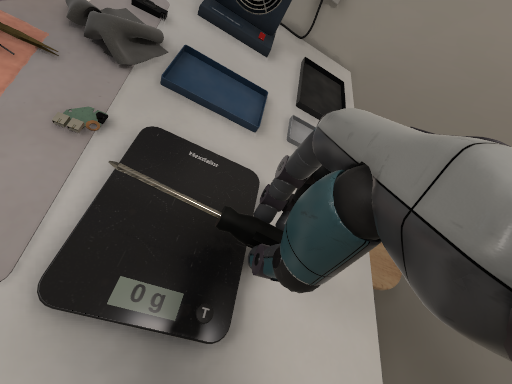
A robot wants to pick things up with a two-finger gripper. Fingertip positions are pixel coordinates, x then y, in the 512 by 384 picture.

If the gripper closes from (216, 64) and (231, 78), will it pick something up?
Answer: No

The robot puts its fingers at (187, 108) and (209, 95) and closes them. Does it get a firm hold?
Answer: Yes

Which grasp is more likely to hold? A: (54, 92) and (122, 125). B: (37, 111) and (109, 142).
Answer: B

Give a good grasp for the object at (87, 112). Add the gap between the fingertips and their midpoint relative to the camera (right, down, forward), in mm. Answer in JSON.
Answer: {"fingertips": [[39, 117], [117, 120]], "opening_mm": 76, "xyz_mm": [-208, -87, 288]}

